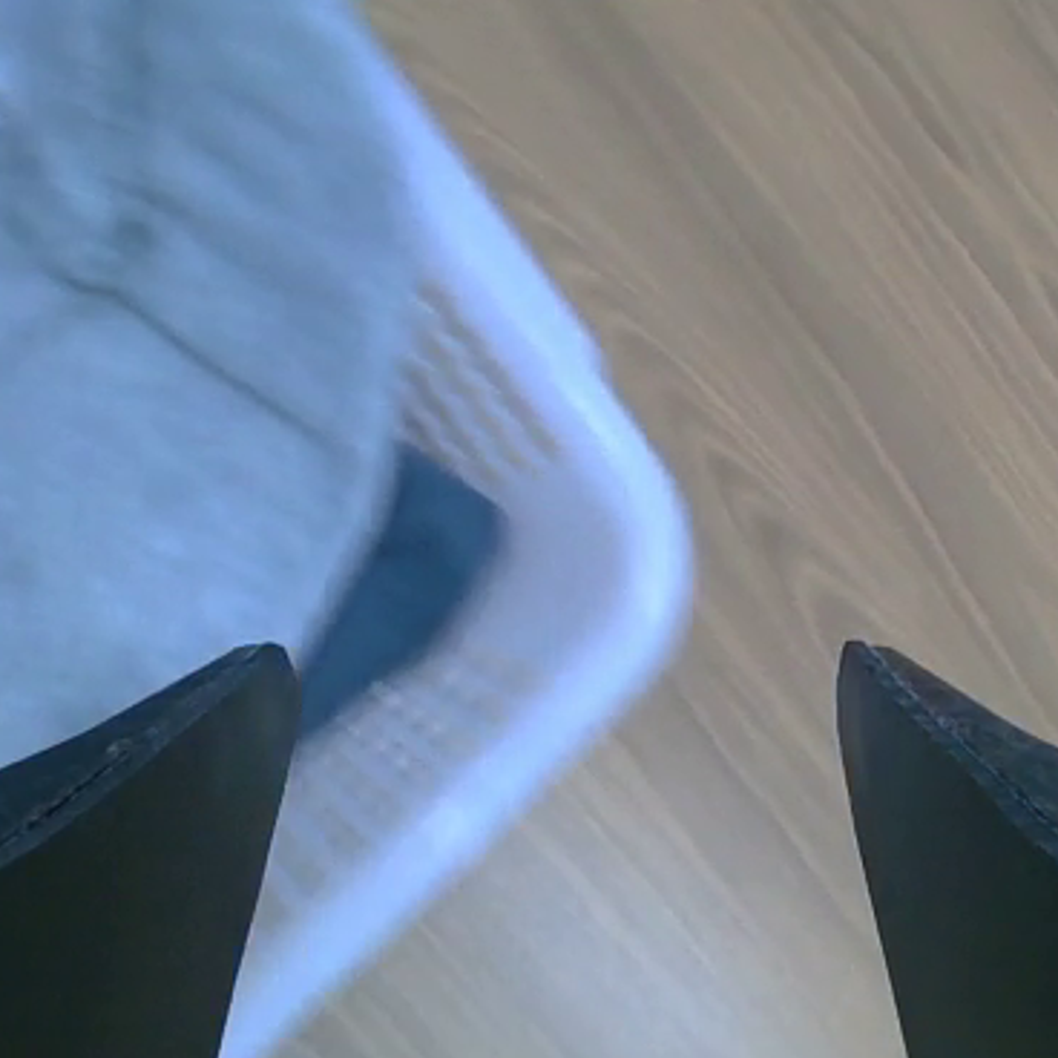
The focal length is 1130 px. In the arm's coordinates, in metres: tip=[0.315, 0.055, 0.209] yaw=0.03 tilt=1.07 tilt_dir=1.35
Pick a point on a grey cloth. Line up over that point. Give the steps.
Grey cloth: at (41, 389)
Spot straight below the gripper: (347, 682)
Error right in the picture ~ -0.071 m
Error up in the picture ~ 0.066 m
Picture right, in the arm's axes = (cos(yaw), sin(yaw)) = (cos(0.03), sin(0.03)) = (1.000, 0.030)
Picture up, in the arm's axes = (-sin(yaw), cos(yaw)) = (-0.030, 1.000)
Move = error right * picture right + error up * picture up = -0.071 * (1.000, 0.030) + 0.066 * (-0.030, 1.000) = (-0.073, 0.064) m
Target = tip + move = (0.315, 0.055) + (-0.073, 0.064) = (0.242, 0.119) m
Distance to move = sqrt((-0.073)**2 + 0.064**2) = 0.097 m
Already lined up (within 0.02 m)? 0.097 >= 0.02, so no
